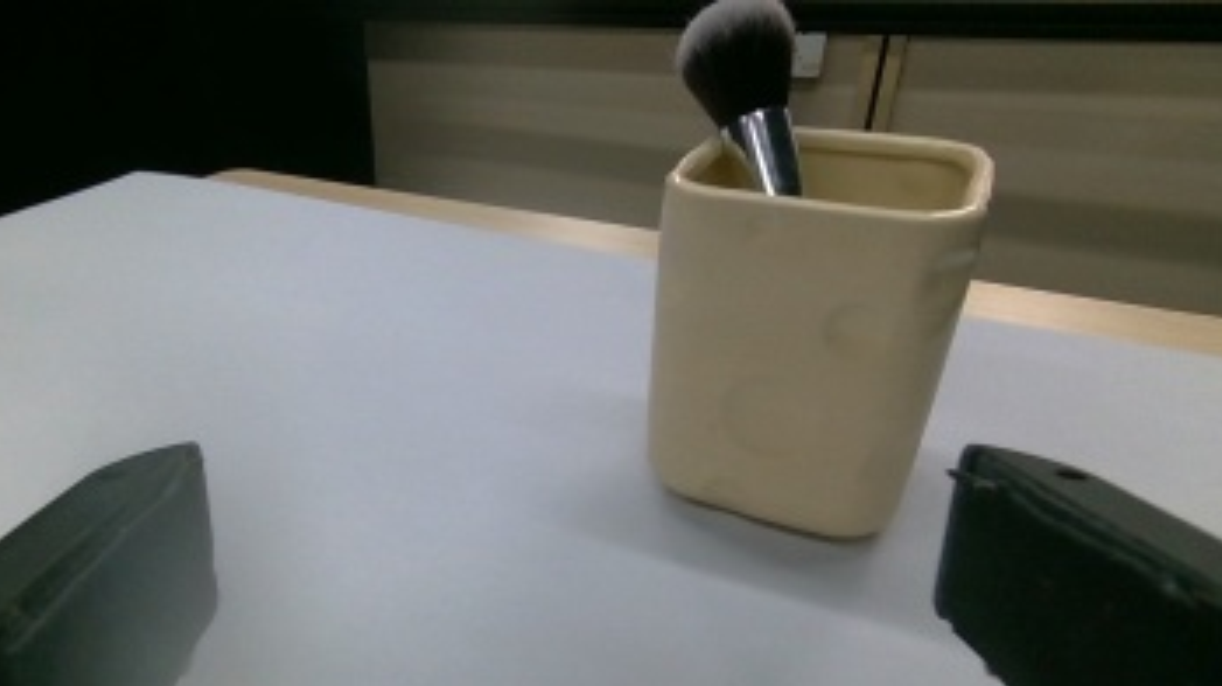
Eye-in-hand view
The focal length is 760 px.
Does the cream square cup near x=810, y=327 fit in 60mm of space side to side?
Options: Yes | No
No
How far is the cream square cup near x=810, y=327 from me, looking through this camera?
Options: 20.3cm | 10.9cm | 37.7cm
20.3cm
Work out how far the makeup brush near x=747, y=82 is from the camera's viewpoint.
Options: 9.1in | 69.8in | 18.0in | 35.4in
9.1in
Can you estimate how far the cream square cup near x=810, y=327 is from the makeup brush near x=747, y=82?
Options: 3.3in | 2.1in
3.3in
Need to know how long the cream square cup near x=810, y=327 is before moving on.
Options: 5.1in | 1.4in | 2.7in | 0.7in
5.1in
